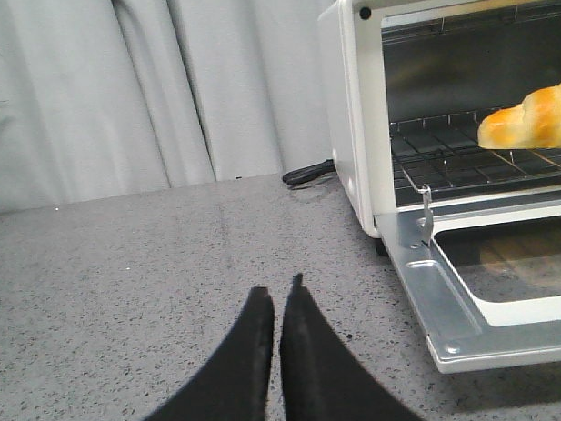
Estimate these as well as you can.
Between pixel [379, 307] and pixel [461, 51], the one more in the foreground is pixel [379, 307].
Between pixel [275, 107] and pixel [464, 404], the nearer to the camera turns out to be pixel [464, 404].
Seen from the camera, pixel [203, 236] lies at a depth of 19.0 inches.
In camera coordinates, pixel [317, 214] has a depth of 19.3 inches.
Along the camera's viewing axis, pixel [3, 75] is 25.2 inches out.
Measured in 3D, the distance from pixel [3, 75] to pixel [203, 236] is 16.4 inches.
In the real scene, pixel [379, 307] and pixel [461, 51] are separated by 13.2 inches, point to point.
